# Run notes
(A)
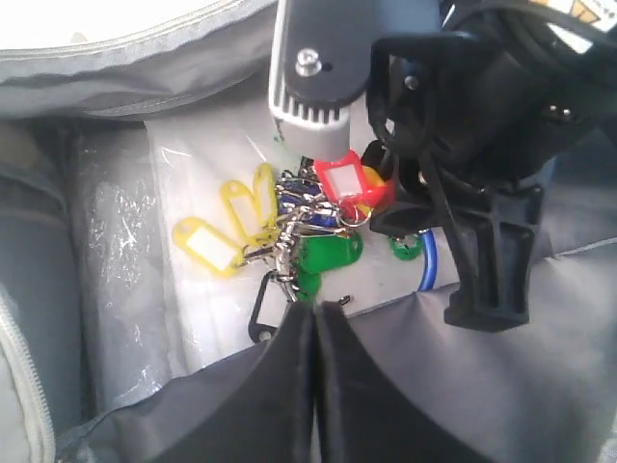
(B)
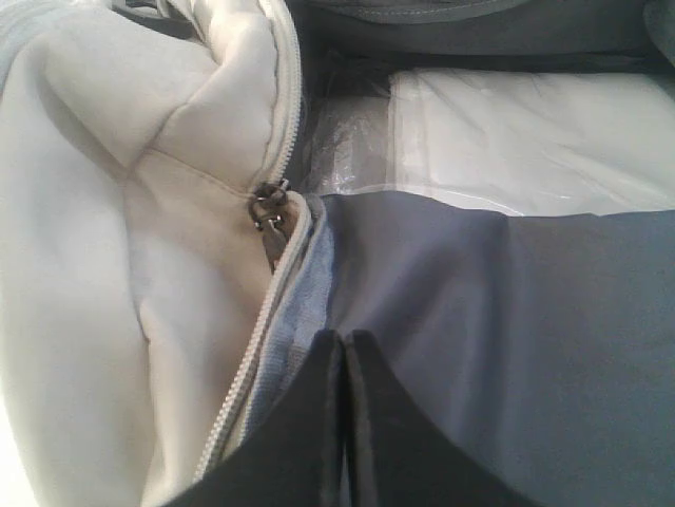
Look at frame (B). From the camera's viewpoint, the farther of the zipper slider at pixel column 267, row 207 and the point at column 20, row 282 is the zipper slider at pixel column 267, row 207.
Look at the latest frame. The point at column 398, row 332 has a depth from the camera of 0.16 m.
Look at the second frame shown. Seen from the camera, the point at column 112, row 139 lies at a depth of 0.15 m.
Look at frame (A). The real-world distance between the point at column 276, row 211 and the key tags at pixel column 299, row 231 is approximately 0.02 m.
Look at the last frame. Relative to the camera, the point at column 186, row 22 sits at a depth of 0.20 m.
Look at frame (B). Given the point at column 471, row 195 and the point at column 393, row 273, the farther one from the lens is the point at column 471, row 195.
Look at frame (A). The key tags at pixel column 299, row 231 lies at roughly 0.28 m from the camera.
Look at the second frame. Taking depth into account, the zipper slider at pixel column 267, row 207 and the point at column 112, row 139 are 0.05 m apart.
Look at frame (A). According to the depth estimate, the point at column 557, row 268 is 0.24 m from the camera.
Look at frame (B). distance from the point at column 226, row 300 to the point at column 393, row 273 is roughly 0.05 m
